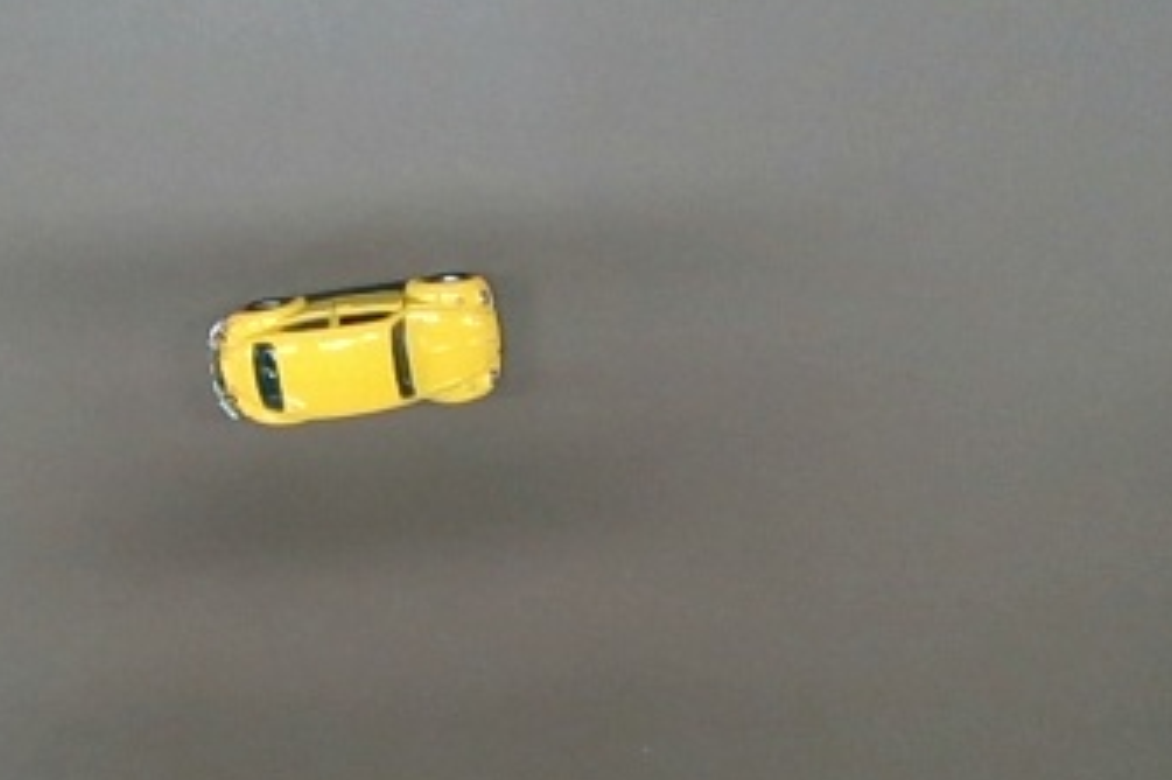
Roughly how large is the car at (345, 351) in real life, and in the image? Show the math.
Physical span ≈ 11.0 cm
Opposite edges: (210, 369), (498, 332)
Span in pixels = √((498 - 210)² + (369 - 332)²) = 290 px
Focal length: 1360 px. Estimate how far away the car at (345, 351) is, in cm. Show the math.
Depth = focal length · physical span / span in pixels = 1360 · 11.0 / 290 = 51.6 cm
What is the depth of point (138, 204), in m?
0.51
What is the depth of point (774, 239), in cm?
52.0
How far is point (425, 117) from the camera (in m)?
0.51
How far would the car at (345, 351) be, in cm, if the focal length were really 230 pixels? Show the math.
Depth = focal length · physical span / span in pixels = 230 · 11.0 / 290 = 8.7 cm
